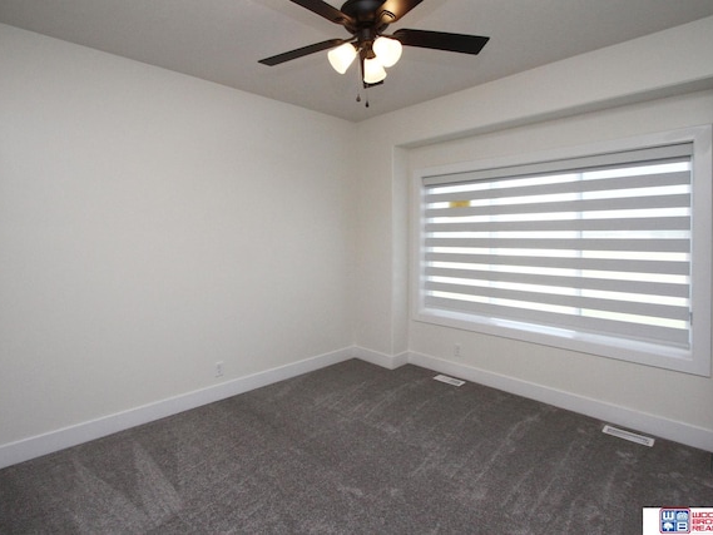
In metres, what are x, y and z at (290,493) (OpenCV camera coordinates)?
(-0.38, 1.28, 2.25)

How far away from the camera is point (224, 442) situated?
278cm

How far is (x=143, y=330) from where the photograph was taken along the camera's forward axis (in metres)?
3.04

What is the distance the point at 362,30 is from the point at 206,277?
91.6 inches

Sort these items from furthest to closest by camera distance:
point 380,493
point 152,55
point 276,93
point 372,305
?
point 372,305 → point 276,93 → point 152,55 → point 380,493

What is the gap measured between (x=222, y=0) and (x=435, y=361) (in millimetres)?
3619

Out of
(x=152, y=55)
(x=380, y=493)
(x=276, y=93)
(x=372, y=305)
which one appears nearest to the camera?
(x=380, y=493)

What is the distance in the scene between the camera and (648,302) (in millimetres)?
3081

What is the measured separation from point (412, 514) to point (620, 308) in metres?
2.31

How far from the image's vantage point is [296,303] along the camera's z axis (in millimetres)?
4131

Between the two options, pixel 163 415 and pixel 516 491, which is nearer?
pixel 516 491

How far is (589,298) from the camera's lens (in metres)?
3.34

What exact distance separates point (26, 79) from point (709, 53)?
14.1ft

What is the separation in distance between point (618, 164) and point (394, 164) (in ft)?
6.59

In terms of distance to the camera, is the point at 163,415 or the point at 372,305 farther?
the point at 372,305

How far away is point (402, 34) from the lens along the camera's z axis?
1932mm

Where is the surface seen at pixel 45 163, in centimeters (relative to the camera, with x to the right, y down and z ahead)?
(-206, -69, 257)

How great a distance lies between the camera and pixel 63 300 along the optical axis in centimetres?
266

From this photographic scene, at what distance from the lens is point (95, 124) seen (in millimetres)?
2757

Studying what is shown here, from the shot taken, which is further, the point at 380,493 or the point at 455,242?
the point at 455,242

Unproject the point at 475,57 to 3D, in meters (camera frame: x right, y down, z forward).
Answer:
(0.87, -1.55, 2.95)

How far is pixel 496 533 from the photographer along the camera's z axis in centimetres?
198

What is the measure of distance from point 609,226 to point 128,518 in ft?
12.4
